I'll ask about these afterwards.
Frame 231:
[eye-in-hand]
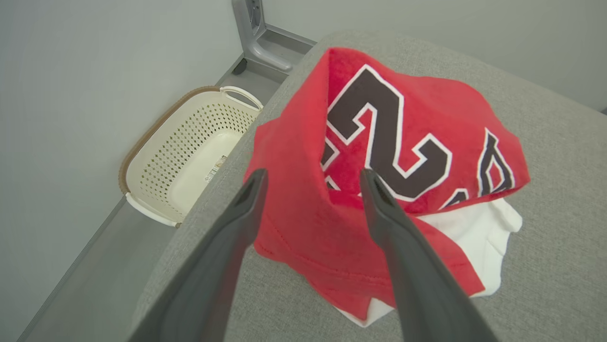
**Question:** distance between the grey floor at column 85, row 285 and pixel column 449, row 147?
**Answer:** 0.652m

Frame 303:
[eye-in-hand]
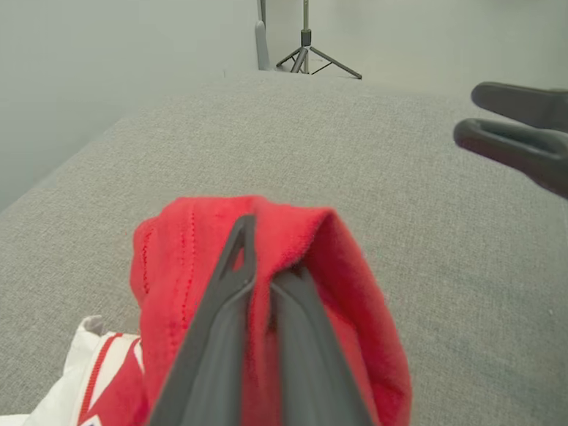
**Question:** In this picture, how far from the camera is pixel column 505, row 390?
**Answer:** 0.207m

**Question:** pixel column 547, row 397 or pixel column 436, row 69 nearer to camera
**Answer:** pixel column 547, row 397

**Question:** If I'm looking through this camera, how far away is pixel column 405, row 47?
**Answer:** 1.833m

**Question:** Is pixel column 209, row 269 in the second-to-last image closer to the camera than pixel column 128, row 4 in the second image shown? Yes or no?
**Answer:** yes

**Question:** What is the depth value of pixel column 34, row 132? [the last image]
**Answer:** 0.570m

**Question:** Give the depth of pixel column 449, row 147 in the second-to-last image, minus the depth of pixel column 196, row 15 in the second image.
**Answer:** -0.733m

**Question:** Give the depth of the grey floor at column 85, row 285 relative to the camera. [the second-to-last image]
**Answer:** 0.439m

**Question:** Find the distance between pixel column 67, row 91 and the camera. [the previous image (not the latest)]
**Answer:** 0.318m

